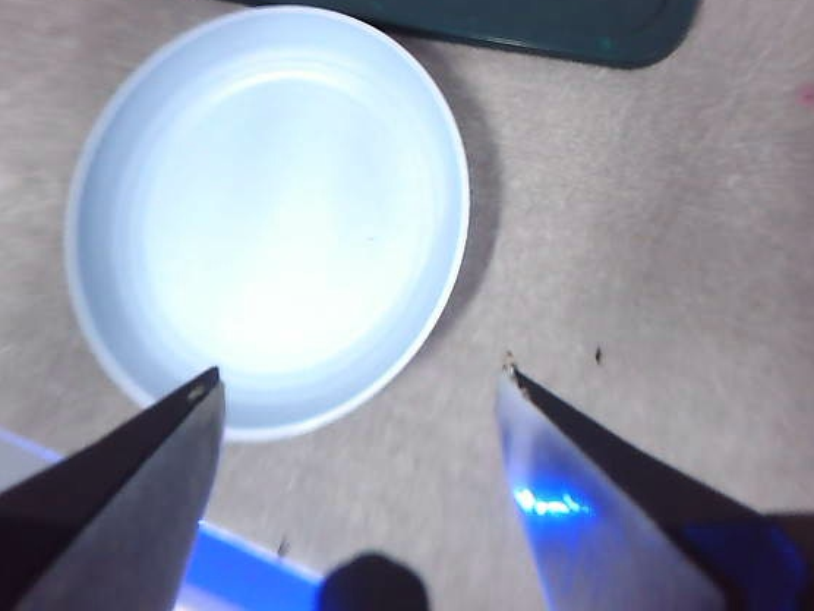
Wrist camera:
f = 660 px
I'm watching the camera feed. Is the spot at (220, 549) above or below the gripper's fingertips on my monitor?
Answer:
Below.
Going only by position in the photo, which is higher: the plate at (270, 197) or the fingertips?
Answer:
The plate at (270, 197).
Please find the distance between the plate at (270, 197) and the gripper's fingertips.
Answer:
0.208m.
